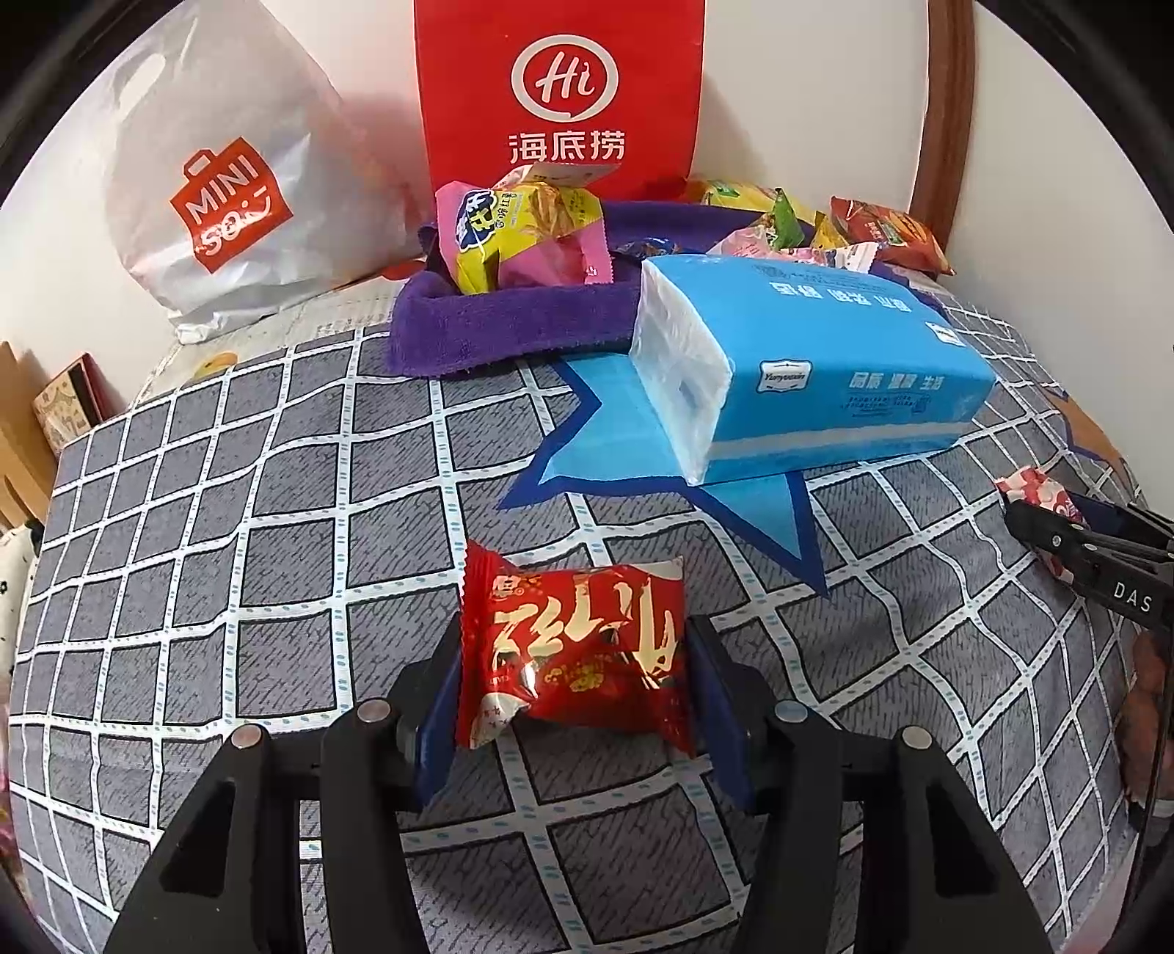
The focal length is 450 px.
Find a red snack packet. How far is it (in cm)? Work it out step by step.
Position in the image: (572, 647)
Opposite edges: (462, 644), (684, 651)
Size in pixels = √((684 - 462)² + (651 - 644)²) = 222 px
Actual size ≈ 5.2 cm
Depth = focal length · actual size / size in pixels = 450 · 5.2 / 222 = 10.5 cm
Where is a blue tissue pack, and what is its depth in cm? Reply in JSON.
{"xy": [764, 365], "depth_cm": 11.8}
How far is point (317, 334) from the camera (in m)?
0.245
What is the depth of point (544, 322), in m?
0.185
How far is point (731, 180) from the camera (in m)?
0.373
